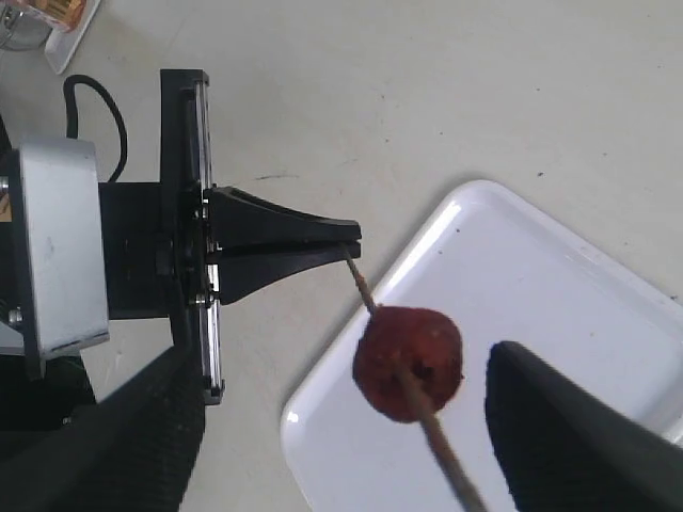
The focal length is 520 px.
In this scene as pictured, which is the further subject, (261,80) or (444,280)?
(261,80)

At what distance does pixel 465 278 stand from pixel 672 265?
4.75 inches

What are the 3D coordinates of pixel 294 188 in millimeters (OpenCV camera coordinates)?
(-45, -46, 512)

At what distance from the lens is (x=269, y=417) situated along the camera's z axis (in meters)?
0.45

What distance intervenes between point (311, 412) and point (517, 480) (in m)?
0.33

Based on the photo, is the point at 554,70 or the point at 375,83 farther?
the point at 375,83

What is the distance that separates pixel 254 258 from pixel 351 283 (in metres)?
0.21

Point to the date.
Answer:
[408, 364]

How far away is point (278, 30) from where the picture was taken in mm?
610

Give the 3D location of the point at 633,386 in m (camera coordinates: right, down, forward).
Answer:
(0.156, 0.081, 0.283)

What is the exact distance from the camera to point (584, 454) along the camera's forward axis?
0.08 m

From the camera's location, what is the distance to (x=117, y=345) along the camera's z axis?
639mm

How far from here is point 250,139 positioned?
22.99 inches

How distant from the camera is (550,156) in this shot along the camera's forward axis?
352mm

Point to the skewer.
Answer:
[363,286]

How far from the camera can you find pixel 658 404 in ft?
0.90

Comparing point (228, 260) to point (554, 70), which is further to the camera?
point (554, 70)

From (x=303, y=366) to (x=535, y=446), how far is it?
0.36 m

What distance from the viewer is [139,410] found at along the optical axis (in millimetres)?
87
